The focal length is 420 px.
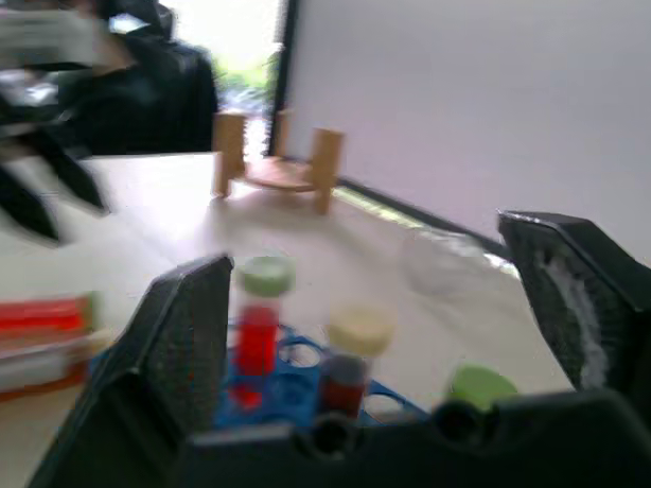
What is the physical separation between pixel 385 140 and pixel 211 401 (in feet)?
2.618

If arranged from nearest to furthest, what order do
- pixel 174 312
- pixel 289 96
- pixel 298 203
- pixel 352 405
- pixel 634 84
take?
pixel 174 312, pixel 352 405, pixel 634 84, pixel 298 203, pixel 289 96

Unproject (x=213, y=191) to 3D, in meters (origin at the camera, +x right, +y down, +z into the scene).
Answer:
(-0.180, -0.085, 0.675)

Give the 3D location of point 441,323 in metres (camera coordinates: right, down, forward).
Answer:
(0.131, 0.089, 0.471)

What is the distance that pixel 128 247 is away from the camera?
17.82 inches

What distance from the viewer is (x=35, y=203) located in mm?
255

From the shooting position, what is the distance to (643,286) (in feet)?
0.202

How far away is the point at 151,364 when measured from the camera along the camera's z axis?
64 mm

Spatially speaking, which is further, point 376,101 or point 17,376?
point 376,101

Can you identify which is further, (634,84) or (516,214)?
(634,84)

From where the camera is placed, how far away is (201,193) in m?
0.656

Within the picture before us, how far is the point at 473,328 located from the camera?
48.2 centimetres

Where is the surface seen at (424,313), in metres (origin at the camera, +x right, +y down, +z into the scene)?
(0.114, 0.080, 0.481)

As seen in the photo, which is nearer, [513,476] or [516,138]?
[513,476]

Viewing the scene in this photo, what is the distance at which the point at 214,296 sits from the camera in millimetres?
91

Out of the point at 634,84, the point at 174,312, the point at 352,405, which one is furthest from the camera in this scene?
the point at 634,84

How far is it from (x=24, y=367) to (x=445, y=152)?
682mm

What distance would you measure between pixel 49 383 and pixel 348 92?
0.763 metres

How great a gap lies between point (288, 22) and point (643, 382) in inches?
39.60

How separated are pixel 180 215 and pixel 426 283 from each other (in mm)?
339

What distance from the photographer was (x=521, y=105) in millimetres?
666

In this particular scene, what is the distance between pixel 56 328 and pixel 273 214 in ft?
1.290

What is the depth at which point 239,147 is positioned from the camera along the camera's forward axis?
66.8 cm
